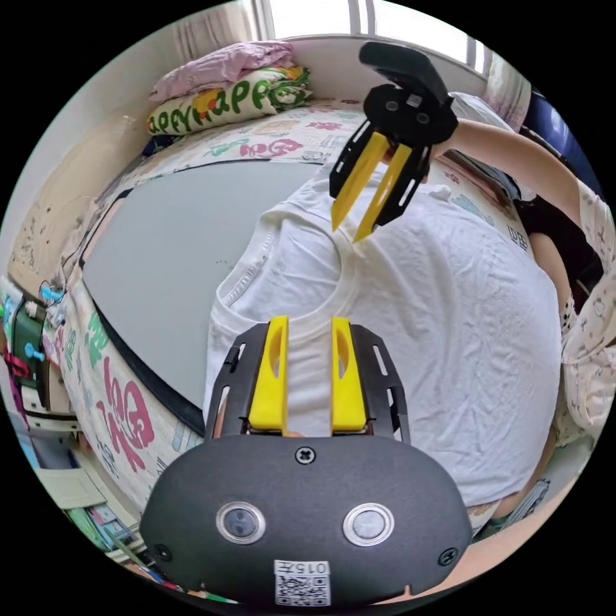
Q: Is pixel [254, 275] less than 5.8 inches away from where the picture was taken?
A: no
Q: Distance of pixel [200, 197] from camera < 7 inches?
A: no
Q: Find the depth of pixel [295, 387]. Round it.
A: 10 inches
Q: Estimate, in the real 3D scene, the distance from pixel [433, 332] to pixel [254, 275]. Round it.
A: 13 inches
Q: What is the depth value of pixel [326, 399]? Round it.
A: 10 inches
